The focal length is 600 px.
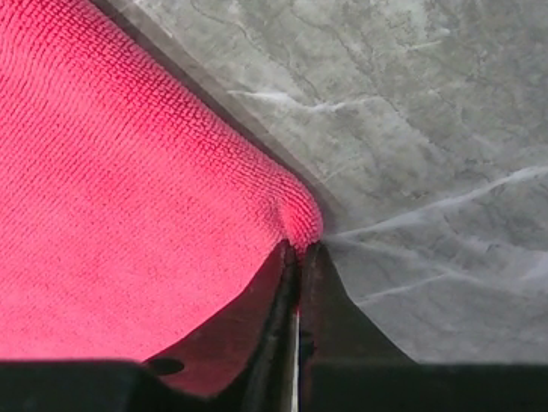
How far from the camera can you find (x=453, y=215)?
0.450 feet

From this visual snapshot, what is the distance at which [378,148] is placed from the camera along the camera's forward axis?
0.132 meters

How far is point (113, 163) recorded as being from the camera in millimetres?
145

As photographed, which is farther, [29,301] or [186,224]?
[29,301]

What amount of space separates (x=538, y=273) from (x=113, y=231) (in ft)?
0.353

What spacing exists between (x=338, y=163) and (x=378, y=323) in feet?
0.163

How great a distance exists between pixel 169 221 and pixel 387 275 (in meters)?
0.057

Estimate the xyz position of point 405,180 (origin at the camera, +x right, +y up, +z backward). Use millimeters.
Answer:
(30, 6, -135)

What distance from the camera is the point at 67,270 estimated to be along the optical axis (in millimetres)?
169

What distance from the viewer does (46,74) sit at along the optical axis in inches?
5.24

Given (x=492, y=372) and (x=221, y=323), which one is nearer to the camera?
(x=492, y=372)

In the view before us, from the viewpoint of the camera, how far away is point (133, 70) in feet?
0.429

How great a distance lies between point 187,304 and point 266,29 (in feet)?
0.267

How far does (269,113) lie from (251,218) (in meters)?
0.027

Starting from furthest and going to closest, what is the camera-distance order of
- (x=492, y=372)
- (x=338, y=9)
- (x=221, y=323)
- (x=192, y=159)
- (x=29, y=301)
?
1. (x=29, y=301)
2. (x=192, y=159)
3. (x=338, y=9)
4. (x=221, y=323)
5. (x=492, y=372)

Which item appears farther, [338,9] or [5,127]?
[5,127]

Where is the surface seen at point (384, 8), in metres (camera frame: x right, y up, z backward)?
(0.022, 0.040, -0.116)

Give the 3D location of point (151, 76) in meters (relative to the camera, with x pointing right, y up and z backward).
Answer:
(-0.027, 0.029, -0.132)

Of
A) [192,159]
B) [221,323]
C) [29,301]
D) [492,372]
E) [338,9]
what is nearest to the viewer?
[492,372]

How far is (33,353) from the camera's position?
19.3 centimetres

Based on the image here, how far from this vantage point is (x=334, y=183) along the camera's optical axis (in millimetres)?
140

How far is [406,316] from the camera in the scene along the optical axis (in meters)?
0.157

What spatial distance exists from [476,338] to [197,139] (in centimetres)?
9.0
